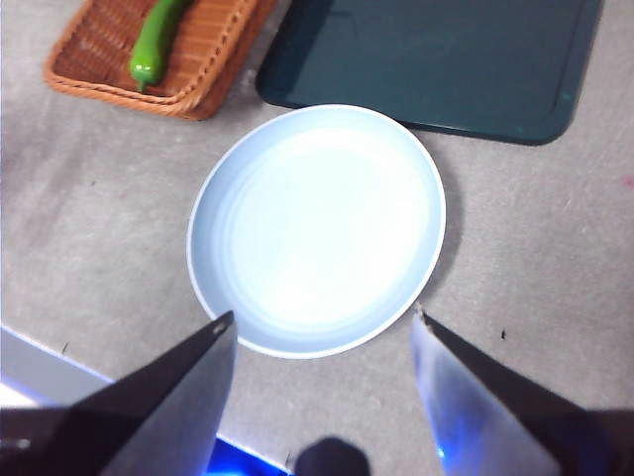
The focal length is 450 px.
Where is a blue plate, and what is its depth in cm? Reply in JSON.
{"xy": [317, 228], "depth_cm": 35.1}
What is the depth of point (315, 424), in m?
0.300
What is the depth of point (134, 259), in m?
0.390
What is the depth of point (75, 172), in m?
0.448
